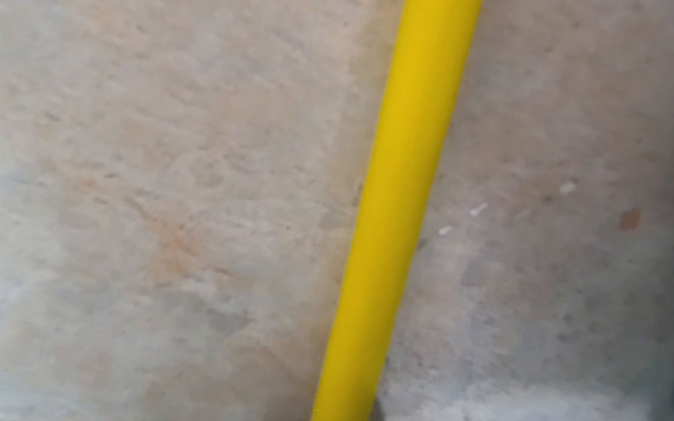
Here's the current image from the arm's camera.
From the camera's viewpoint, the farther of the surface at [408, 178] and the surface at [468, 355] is the surface at [468, 355].
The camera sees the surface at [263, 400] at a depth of nine centimetres.
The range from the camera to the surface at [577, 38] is seven centimetres.
